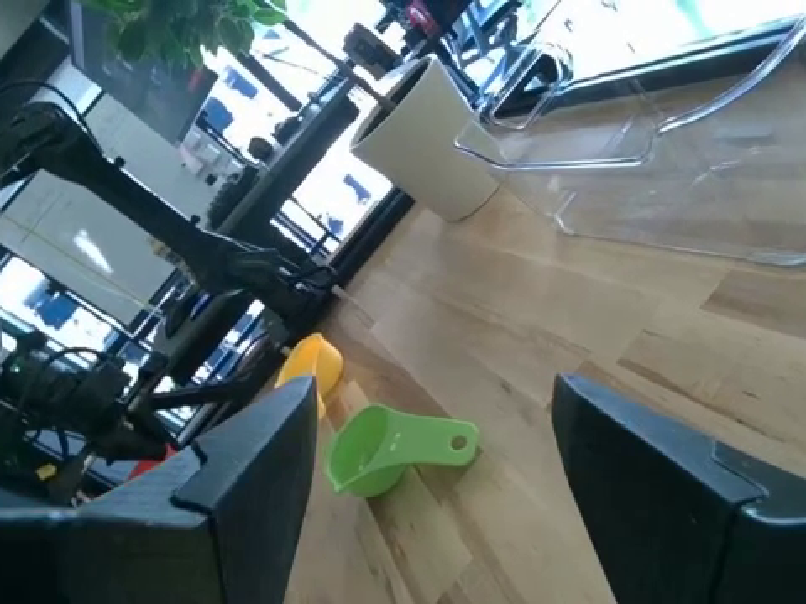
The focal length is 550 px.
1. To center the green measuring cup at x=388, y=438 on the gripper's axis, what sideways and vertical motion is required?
1.2 centimeters to the left, 15.9 centimeters down
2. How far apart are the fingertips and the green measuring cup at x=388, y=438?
27.0 centimeters
